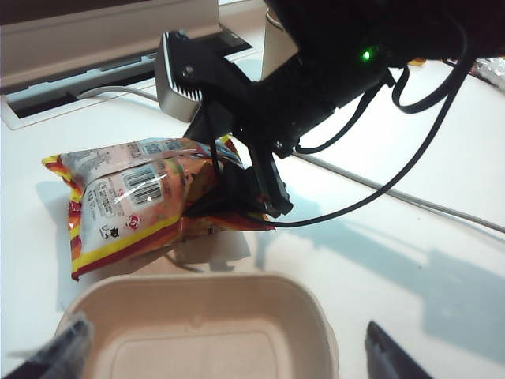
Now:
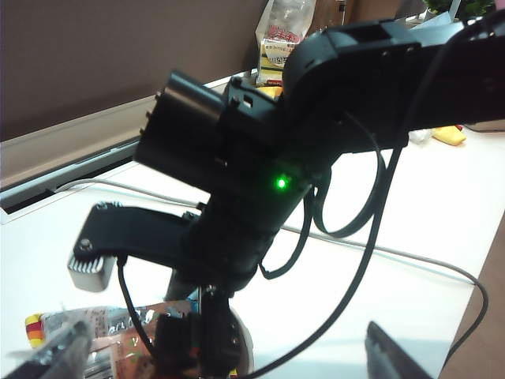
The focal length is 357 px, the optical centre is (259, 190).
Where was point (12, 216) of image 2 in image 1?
[26, 121]
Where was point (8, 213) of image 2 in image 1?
[19, 117]
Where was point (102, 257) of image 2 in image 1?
moved
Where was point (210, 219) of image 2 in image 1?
moved
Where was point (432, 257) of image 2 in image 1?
out of view
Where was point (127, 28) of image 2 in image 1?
out of view
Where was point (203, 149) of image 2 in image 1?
moved
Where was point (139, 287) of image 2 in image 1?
hidden
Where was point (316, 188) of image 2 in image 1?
moved
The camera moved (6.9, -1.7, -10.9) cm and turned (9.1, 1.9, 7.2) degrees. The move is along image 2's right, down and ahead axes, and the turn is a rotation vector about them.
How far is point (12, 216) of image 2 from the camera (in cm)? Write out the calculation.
Same point in image 1: (26, 121)
Lens distortion: small
With the camera's turn undone = (26, 121) rotated by (-9.1, -1.9, -7.2) degrees = (8, 208)
Disparity in y = 208 − 216 = -8 px, too small to triangulate
Depth ≈ 50.9 cm
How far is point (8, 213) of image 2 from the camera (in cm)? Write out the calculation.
Same point in image 1: (19, 117)
Lens distortion: small
With the camera's turn undone = (19, 117) rotated by (-9.1, -1.9, -7.2) degrees = (1, 205)
Disparity in y = 205 − 213 = -8 px, too small to triangulate
Depth ≈ 51.3 cm
